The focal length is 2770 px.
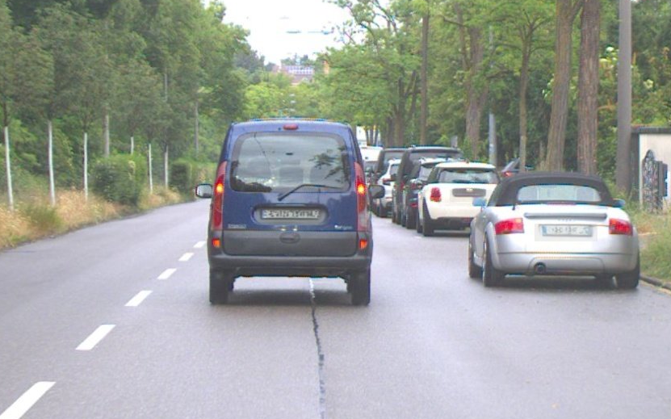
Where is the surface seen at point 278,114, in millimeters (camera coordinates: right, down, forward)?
(-544, -916, 26798)

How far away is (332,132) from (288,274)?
146cm

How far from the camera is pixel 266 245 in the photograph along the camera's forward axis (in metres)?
26.3

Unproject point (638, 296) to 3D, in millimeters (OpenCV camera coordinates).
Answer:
(3132, 893, 28708)

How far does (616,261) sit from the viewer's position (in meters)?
31.4

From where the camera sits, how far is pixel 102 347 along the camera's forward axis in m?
20.8

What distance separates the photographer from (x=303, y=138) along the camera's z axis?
86.7 feet

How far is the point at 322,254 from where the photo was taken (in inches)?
1039

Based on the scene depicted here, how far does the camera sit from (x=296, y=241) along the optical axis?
26355 mm

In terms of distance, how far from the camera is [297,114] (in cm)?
2666

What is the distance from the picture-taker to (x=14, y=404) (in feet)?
53.7

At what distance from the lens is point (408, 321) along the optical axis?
24386mm

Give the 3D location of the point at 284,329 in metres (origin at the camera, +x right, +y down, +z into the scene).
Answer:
(-0.42, 0.99, 22.82)
